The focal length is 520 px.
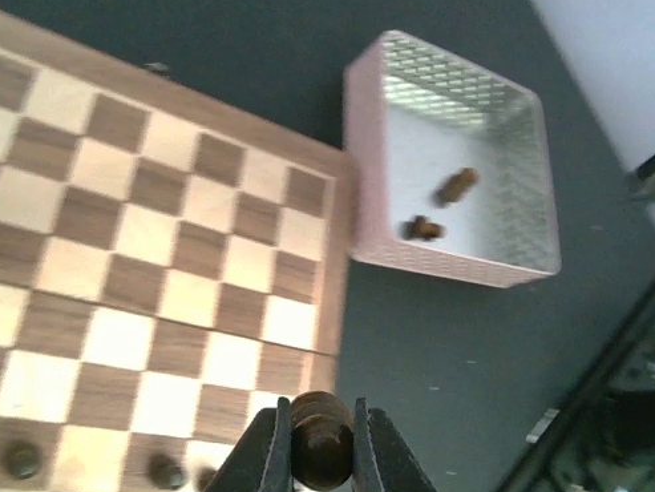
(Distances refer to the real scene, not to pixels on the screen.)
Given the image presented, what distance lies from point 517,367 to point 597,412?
9.3cm

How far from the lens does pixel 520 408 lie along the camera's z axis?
0.427 metres

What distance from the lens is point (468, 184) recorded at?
445mm

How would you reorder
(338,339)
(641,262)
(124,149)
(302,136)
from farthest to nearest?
1. (641,262)
2. (302,136)
3. (338,339)
4. (124,149)

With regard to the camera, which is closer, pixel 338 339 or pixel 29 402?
pixel 29 402

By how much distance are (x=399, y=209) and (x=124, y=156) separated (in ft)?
0.699

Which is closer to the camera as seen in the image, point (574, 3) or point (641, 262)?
point (641, 262)

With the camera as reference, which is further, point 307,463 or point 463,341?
point 463,341

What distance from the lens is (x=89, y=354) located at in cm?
25.3

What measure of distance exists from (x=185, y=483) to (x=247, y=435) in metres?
0.215

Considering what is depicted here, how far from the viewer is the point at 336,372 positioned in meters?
0.348

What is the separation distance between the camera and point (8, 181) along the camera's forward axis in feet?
0.839

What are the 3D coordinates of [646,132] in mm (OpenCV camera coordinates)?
(390, -139, 638)

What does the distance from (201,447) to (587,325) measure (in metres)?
0.396

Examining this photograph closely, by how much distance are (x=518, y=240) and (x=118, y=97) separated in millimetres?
340

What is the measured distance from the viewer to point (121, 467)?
0.248 meters

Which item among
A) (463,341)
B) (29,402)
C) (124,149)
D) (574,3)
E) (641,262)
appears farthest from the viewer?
(574,3)

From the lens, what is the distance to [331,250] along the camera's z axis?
343 millimetres

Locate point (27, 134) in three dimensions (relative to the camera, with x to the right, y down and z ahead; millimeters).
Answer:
(-155, -57, 266)

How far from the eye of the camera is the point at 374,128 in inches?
14.69

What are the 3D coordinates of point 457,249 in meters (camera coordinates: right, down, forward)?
(0.109, 0.003, 0.438)

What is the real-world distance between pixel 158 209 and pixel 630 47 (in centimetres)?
59.1

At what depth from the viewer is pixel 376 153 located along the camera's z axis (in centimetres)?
36.5
